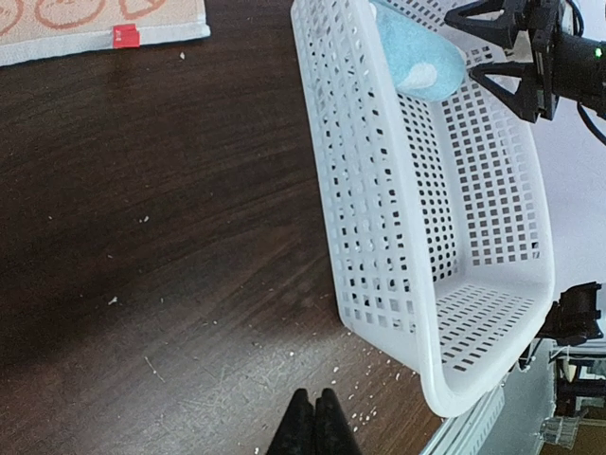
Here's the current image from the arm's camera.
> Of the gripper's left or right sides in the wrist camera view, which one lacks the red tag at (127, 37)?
Right.
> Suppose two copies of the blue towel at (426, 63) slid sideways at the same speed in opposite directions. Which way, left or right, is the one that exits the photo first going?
Right.
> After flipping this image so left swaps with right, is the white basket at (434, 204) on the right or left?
Left.
